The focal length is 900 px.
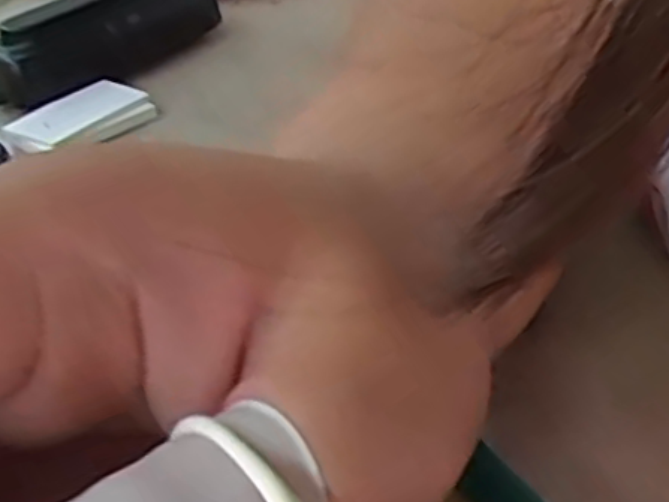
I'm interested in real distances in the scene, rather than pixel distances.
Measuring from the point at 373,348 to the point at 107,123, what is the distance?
0.900ft

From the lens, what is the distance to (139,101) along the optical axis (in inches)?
14.25

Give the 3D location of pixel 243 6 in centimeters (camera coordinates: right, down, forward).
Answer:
(-4.4, -11.8, 43.8)

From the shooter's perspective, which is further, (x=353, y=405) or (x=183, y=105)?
(x=183, y=105)

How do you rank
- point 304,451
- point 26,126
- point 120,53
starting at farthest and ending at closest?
point 120,53
point 26,126
point 304,451

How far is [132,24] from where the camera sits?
0.383 m

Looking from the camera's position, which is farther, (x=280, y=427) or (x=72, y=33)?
(x=72, y=33)

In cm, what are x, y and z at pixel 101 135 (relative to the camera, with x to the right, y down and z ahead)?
(-9.1, -4.5, 35.5)

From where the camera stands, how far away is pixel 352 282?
0.108 meters

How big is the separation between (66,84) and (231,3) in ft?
0.357

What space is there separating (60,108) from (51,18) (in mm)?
44

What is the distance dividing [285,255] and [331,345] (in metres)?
0.012

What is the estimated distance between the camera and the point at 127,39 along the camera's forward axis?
38.1 centimetres

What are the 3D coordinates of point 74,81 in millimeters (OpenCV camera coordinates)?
(-105, -68, 367)

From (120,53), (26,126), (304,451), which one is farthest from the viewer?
(120,53)

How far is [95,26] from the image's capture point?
37.6 cm

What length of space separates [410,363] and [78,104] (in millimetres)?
291

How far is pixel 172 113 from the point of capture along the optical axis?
364mm

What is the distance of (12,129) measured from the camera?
1.134 ft

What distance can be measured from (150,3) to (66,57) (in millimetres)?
49

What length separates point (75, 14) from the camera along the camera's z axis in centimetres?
38.0

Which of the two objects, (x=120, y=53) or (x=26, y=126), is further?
(x=120, y=53)

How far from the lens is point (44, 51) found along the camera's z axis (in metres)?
0.362
